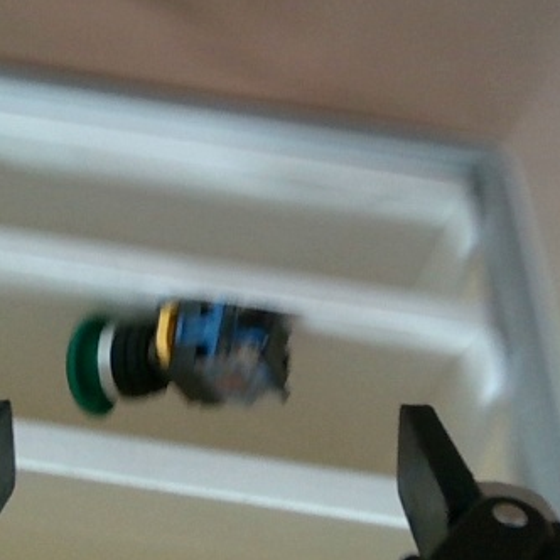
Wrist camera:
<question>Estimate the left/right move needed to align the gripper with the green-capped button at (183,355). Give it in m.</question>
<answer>0.012 m left</answer>
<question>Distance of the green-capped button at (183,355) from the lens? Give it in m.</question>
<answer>about 0.225 m</answer>
